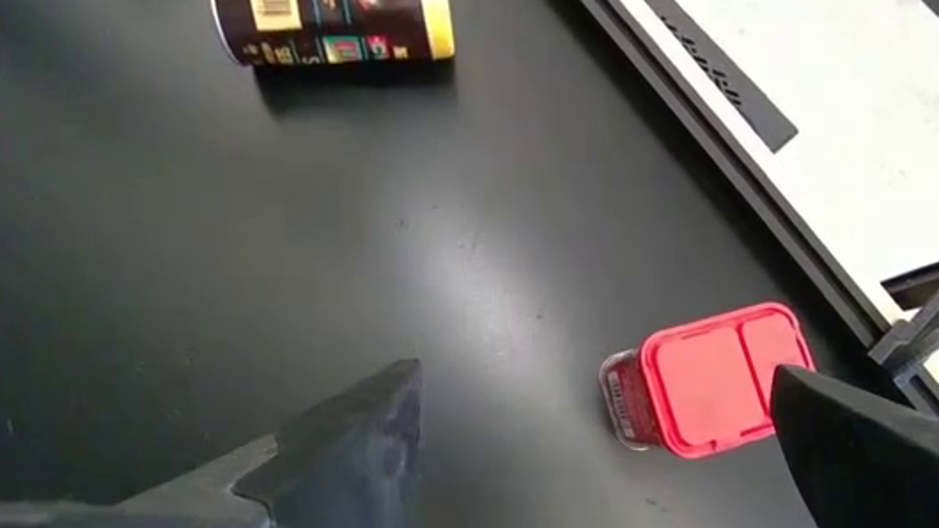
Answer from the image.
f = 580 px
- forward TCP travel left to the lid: 9 cm.
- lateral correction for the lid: Right.
